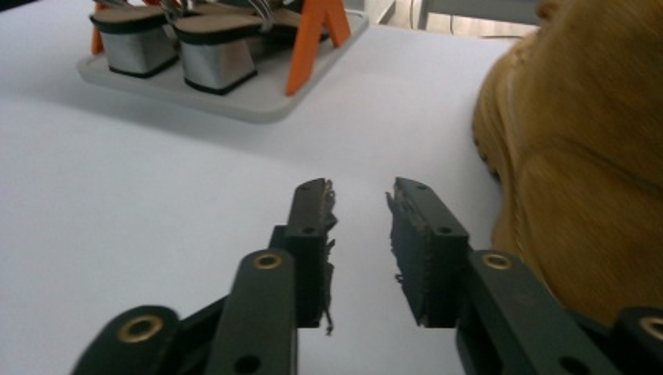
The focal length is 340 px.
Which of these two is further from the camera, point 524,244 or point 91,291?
point 91,291

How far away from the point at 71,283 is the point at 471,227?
0.746 feet

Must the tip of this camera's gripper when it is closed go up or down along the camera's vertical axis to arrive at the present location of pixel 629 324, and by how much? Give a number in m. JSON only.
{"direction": "down", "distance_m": 0.016}

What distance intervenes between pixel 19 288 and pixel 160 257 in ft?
0.234

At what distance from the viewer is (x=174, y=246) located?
198 millimetres

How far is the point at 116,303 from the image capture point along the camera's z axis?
0.173 meters

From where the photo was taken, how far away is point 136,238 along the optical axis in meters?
0.202

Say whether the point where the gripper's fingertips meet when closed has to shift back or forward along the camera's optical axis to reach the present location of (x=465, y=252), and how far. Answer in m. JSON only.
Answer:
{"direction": "back", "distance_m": 0.038}

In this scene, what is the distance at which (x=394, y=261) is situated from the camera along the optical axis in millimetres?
188

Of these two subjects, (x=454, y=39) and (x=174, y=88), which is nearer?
(x=174, y=88)

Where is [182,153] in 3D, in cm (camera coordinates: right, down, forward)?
(-11.2, -2.5, 25.6)

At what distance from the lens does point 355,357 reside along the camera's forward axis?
0.154m

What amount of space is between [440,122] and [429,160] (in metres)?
0.051

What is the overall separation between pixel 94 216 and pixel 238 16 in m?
0.205

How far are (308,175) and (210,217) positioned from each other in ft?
0.232

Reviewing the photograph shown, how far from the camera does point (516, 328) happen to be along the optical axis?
5.3 cm

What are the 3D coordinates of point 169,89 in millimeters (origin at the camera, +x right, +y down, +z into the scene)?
(-144, -87, 303)

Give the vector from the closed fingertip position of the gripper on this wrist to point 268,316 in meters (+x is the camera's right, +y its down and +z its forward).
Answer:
(-0.019, 0.015, -0.057)

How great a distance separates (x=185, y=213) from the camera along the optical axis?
215 mm

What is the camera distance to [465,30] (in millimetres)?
1956

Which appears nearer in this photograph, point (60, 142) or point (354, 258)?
point (354, 258)

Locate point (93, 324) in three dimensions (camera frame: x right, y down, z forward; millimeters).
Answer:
(-117, 68, 166)

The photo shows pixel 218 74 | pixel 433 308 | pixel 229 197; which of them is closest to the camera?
pixel 433 308

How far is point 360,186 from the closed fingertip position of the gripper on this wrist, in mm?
118

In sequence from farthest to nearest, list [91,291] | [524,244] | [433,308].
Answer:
1. [91,291]
2. [524,244]
3. [433,308]

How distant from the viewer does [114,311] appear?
171mm

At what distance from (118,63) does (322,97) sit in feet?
0.651
